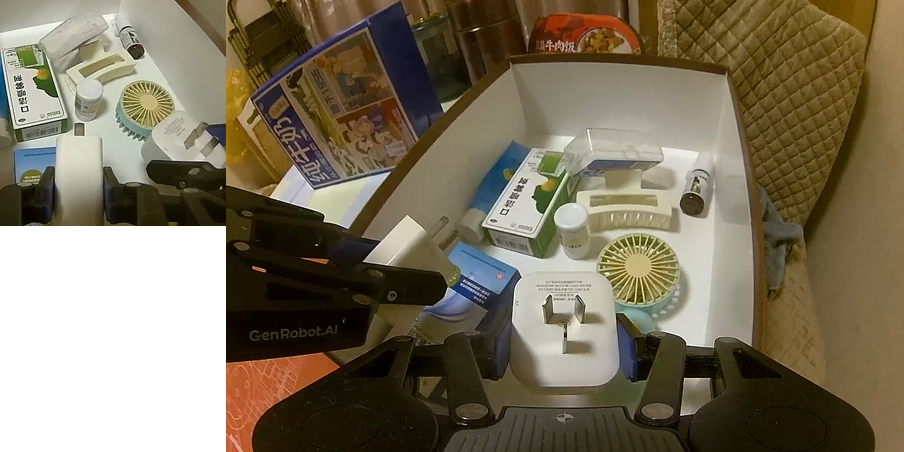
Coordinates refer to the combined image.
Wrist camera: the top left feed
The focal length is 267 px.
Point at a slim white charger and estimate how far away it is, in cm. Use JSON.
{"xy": [79, 181], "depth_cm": 12.8}
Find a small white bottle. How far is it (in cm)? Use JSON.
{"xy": [88, 99], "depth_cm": 26.3}
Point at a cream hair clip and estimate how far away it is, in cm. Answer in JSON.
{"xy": [102, 67], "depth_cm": 32.5}
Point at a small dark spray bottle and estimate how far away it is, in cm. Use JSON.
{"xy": [128, 36], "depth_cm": 35.4}
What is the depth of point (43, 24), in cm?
38.3
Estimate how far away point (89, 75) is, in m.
0.32
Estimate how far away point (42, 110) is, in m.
0.27
